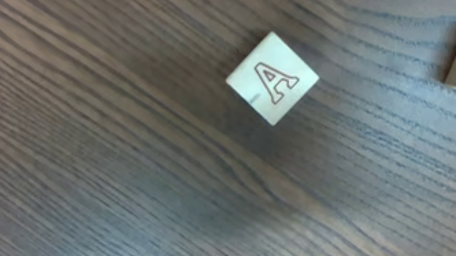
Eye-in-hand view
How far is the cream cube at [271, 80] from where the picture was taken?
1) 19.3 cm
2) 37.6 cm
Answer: 1)
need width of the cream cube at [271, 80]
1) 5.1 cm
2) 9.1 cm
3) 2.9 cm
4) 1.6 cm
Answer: 3)
